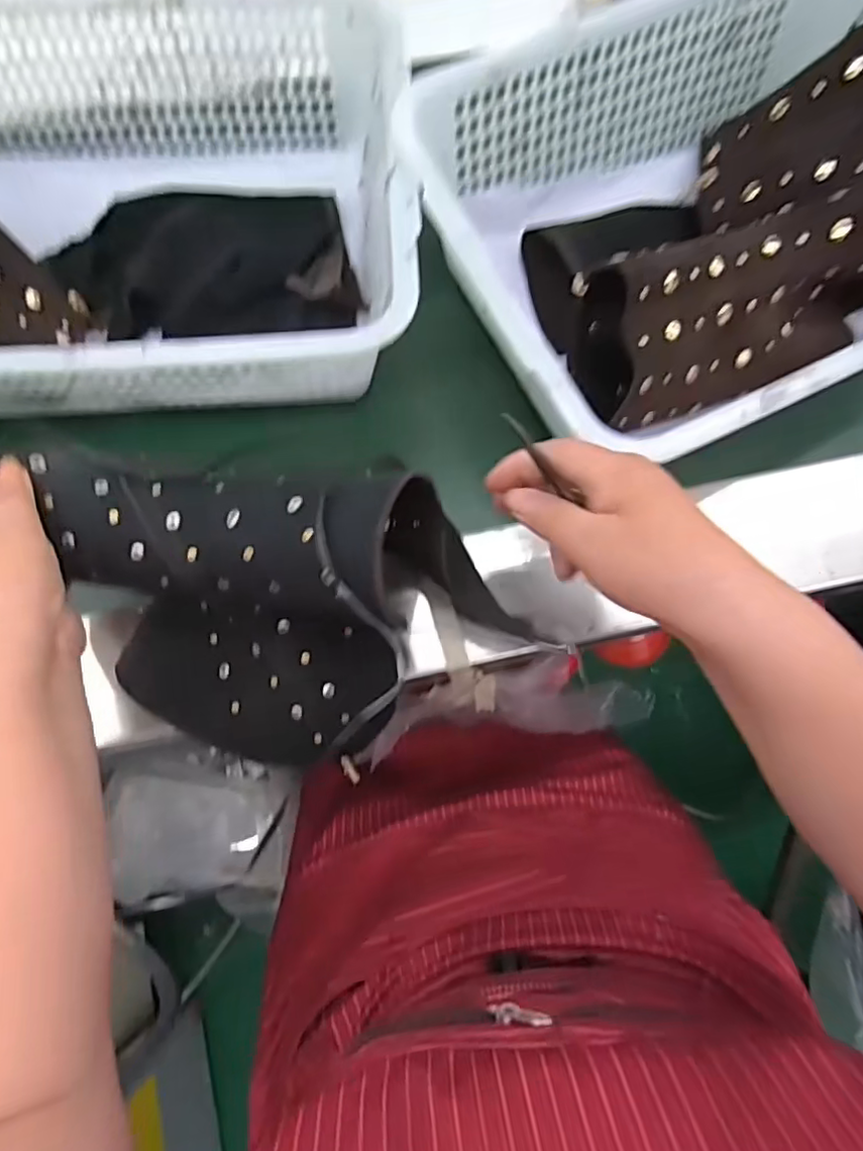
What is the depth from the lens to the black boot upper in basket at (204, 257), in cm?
46.8
